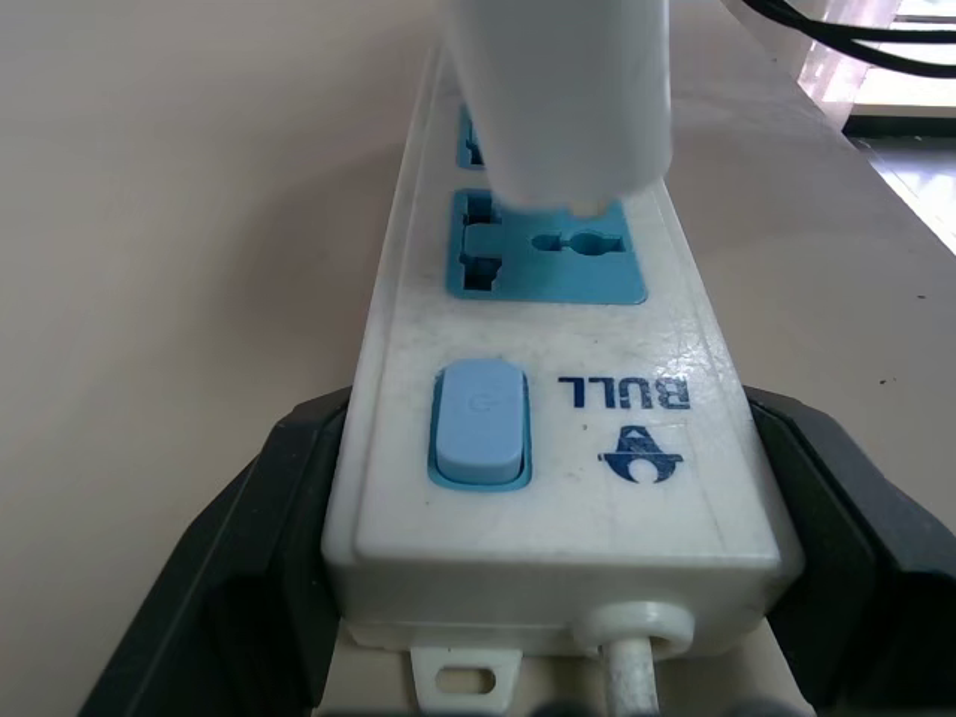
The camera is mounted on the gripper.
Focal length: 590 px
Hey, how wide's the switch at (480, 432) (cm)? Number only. 1.1
